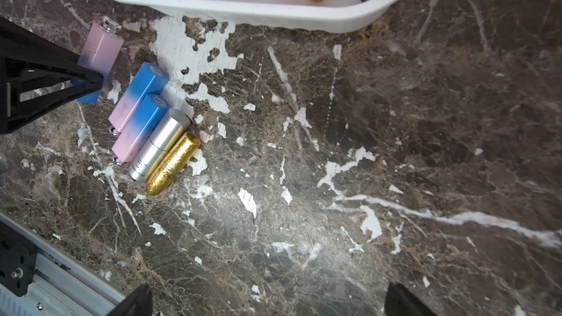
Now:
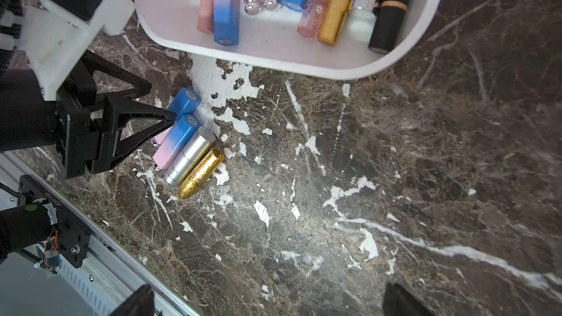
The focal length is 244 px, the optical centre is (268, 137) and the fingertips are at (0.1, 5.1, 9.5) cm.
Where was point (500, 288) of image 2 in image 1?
[513, 253]
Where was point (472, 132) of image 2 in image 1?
[475, 86]
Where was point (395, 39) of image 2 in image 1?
out of view
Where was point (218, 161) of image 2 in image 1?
[193, 147]
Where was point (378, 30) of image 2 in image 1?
out of view
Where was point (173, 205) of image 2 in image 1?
[140, 205]
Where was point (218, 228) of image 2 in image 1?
[197, 226]
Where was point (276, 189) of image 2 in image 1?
[263, 172]
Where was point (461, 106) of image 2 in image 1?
[462, 59]
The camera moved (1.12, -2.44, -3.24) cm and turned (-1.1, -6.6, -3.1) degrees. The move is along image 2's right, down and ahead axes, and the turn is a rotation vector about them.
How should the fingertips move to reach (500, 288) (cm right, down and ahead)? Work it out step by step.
Match in image 1: (513, 253)
Lens distortion: small
Without the rotation = (513, 253) rotated by (1.1, 6.6, 3.1) degrees = (566, 278)
Parallax in x = 566 - 500 = 66 px
Pixels from centre = 566 - 268 = 298 px
Depth = (focal length * move right - pixels from centre * move ahead) / parallax = (244 * 1.12 - 298 * (-3.24)) / 66 = (273.28 - (-965.52)) / 66 = 1238.8 / 66 = 18.8 cm
Right of the camera ≈ 18.0 cm
Down from the camera ≈ 11.0 cm
From the fingertips = (right, down, depth) - fingertips = (18.0, 11.0, 18.8) - (0.1, 5.1, 9.5) = (17.9, 5.9, 9.3) cm
Is that point where the fingertips would close? no
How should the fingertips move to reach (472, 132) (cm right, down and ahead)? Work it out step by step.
Match in image 1: (475, 86)
Lens distortion: small
Without the rotation = (475, 86) rotated by (1.1, 6.6, 3.1) degrees = (533, 88)
Parallax in x = 533 - 472 = 61 px
Pixels from centre = 533 - 268 = 265 px
Depth = (focal length * move right - pixels from centre * move ahead) / parallax = (244 * 1.12 - 265 * (-3.24)) / 61 = (273.28 - (-858.6)) / 61 = 1131.88 / 61 = 18.6 cm
Right of the camera = (x - centre x) * depth / focal length = (472 - 268) * 18.6 / 244 = 15.6 cm
Down from the camera = (y - centre y) * depth / focal length = (132 - 137) * 18.6 / 244 = -0.4 cm
From the fingertips = (right, down, depth) - fingertips = (15.6, -0.4, 18.6) - (0.1, 5.1, 9.5) = (15.5, -5.5, 9.1) cm
Is that point where the fingertips would close? no
